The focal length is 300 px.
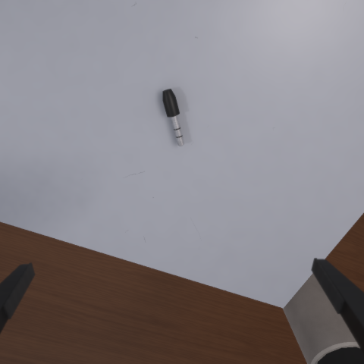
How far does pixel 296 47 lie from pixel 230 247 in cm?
21.5

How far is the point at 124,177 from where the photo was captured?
0.300 m

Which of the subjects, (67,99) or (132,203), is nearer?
(67,99)

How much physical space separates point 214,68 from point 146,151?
3.80 inches

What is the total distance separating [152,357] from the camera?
5.440 ft

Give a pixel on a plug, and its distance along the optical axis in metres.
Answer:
[173,114], 0.263 metres

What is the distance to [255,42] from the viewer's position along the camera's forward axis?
0.830 feet

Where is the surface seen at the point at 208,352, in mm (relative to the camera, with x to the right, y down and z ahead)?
(143, 942, 1667)

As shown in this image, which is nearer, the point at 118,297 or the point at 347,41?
the point at 347,41

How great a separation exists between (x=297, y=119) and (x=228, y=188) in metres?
0.093

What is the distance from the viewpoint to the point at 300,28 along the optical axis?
0.251m

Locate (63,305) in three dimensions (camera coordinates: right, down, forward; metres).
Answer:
(-0.578, 0.603, 1.438)

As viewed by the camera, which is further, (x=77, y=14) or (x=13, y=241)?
(x=13, y=241)

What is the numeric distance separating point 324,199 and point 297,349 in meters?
1.723

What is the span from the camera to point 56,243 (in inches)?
50.00

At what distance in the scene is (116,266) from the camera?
134.9 cm

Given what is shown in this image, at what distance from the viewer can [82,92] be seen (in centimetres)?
26.0

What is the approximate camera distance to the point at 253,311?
60.67 inches
